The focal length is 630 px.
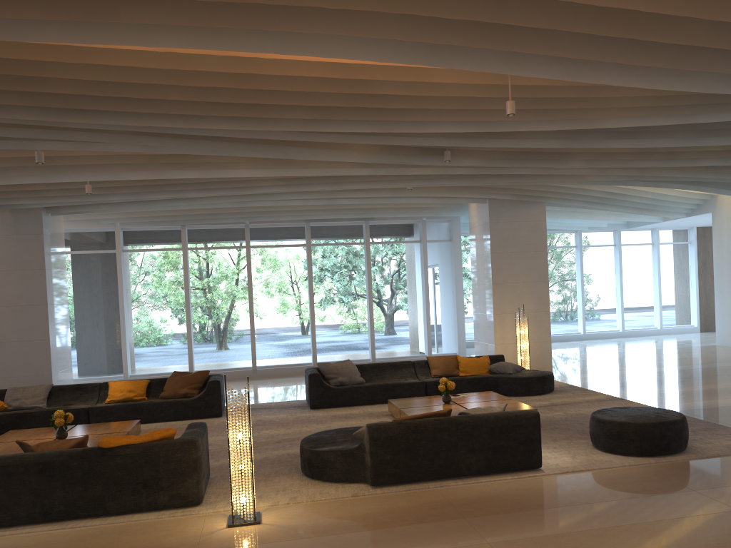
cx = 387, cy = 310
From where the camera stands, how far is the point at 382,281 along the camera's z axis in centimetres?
1516

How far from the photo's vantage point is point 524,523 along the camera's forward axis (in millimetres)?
4737

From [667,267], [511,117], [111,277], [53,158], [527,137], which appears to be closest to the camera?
[511,117]

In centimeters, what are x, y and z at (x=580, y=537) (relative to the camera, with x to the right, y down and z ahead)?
(134, 159, 442)

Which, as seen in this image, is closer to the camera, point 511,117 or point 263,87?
point 263,87

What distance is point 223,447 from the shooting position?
7.65 m

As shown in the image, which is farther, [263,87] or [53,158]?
[53,158]

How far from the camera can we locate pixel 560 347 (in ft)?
59.4

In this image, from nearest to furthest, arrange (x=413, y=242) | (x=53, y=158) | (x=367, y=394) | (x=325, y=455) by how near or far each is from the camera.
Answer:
(x=325, y=455) → (x=53, y=158) → (x=367, y=394) → (x=413, y=242)

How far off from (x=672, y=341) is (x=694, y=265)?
4015 millimetres

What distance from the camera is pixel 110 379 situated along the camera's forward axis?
13.9m

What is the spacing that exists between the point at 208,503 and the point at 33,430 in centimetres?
398

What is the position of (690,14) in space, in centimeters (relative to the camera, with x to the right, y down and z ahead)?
(229, -224, 479)

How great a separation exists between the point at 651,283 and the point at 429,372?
42.4 feet

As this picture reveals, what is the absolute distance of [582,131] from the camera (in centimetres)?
794

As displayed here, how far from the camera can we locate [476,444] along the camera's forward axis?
5.87 m

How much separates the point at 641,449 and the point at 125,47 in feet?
19.7

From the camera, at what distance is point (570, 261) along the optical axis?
66.6 feet

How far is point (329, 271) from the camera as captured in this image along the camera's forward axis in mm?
14901

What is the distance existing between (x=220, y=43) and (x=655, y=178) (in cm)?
872

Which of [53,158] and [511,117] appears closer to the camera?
[511,117]

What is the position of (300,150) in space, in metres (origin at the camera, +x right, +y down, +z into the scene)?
(-1.06, -1.95, 7.69)

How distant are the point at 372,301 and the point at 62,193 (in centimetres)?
717
